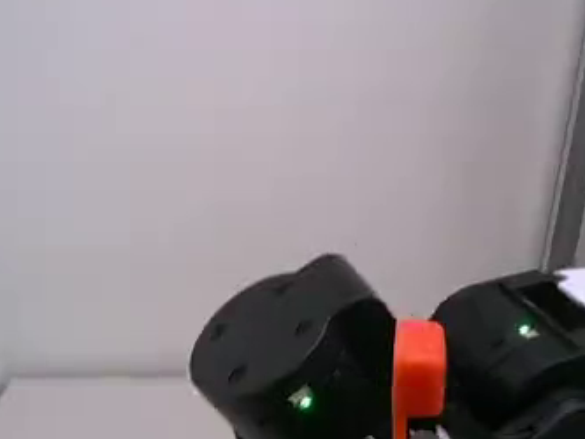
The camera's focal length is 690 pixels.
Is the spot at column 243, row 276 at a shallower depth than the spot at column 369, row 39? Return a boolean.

false

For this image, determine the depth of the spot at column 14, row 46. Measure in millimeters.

Estimated at 879 millimeters.

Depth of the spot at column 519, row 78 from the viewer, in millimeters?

Around 877 millimeters.

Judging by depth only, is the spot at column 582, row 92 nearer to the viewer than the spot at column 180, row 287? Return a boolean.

true

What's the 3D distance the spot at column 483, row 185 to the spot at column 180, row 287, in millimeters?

Around 454 millimeters, point to point.

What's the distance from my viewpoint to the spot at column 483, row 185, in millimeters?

Around 938 millimeters.

